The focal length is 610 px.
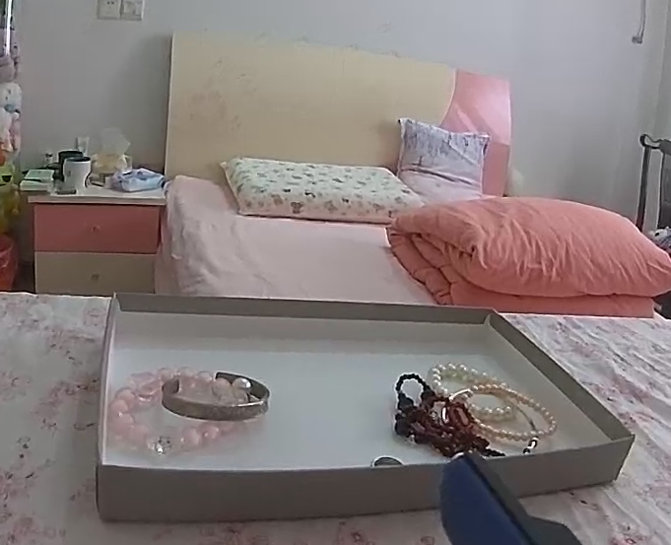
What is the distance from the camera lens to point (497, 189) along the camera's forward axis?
2608 mm

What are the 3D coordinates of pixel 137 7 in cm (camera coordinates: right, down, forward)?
(-69.8, -100.9, 203.5)

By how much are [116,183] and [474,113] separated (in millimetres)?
1521

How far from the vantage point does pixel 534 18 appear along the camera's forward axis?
2.581 m

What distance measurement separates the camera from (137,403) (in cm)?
33.7

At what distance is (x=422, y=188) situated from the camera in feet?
7.536

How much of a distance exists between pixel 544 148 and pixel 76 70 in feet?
7.027

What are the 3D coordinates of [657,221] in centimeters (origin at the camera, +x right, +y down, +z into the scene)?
(158.4, -25.2, 263.5)

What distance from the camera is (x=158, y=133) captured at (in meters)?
2.220

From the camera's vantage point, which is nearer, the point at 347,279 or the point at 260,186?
the point at 347,279

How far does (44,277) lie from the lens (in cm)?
191.0

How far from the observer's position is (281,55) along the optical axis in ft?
7.297

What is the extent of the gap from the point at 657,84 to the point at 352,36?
186.5 cm

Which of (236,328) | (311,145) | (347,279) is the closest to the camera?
(236,328)

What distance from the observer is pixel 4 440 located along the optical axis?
29.1cm

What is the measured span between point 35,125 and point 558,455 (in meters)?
2.228

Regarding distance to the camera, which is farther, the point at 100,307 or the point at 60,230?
the point at 60,230

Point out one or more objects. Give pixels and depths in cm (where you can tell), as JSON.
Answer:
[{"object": "bed", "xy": [346, 242], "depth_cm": 180.9}, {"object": "silver bangle", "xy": [216, 401]}, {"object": "shallow grey cardboard tray", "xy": [255, 495], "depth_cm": 27.1}, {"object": "pink bead bracelet", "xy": [133, 416]}]
